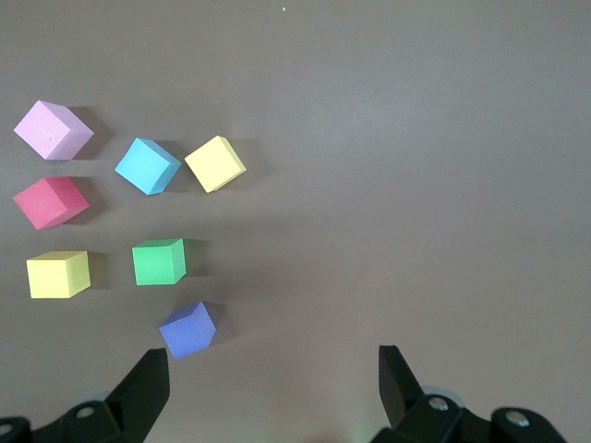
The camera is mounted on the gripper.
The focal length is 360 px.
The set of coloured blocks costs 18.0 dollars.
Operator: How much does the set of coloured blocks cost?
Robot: 18.0 dollars
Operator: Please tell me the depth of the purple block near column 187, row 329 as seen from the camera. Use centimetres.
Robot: 56.5
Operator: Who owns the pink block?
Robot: The photo can't tell me that
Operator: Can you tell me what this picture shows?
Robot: Several plain coloured blocks are spread out on a grey surface, with two black gripper fingers at the bottom edge.
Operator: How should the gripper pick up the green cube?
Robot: Grip it gently by two opposite sides
